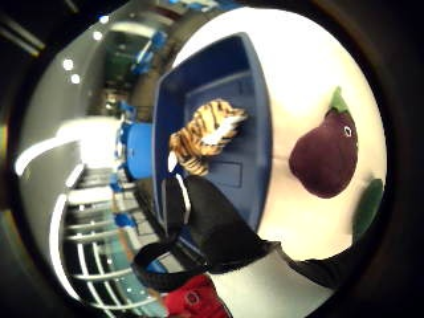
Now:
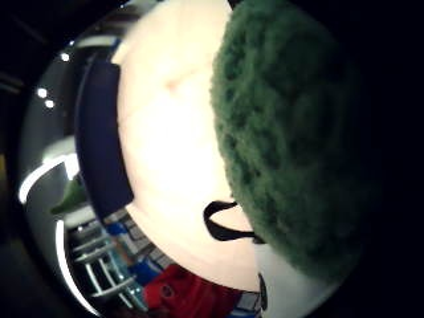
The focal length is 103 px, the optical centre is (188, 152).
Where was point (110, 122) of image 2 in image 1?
hidden
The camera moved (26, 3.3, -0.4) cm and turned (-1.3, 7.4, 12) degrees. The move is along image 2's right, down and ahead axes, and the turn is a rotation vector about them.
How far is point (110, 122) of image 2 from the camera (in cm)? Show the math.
In image 1: hidden, so can't triangulate
Depth by eye ≈ 17.3 cm
